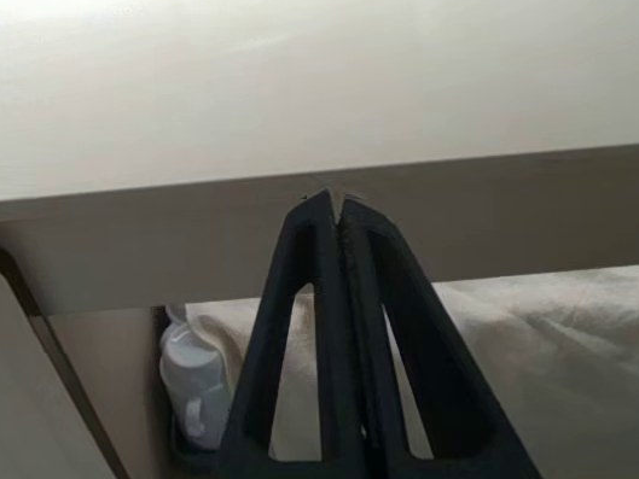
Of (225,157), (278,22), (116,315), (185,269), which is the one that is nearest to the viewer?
(225,157)

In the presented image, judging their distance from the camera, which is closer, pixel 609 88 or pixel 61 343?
pixel 609 88

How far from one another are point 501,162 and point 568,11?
0.134 m

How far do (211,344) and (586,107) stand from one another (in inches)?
16.27

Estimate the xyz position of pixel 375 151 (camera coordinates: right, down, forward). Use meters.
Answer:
(0.027, -0.044, 0.392)

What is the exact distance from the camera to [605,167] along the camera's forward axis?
395mm

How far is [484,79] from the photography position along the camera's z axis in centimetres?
42.7

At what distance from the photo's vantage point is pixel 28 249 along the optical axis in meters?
0.416

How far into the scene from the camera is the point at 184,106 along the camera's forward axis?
42.6 centimetres

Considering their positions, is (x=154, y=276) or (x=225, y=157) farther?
(x=154, y=276)

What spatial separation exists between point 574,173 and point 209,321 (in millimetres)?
394

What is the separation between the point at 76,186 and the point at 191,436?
15.36 inches

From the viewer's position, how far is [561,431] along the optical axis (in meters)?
0.756

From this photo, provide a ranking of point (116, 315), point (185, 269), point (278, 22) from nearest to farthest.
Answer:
point (185, 269) → point (278, 22) → point (116, 315)

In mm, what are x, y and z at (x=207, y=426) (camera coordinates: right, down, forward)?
(-106, 174, 719)

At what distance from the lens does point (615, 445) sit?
0.761 metres

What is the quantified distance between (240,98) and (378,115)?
0.077 m

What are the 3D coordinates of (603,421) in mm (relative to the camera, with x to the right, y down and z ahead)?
(265, 172, 749)

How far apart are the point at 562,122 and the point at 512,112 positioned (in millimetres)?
25

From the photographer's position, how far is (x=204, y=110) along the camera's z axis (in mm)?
421

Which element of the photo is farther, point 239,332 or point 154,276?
point 239,332

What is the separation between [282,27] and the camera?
1.550ft

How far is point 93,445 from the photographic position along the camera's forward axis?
552 mm
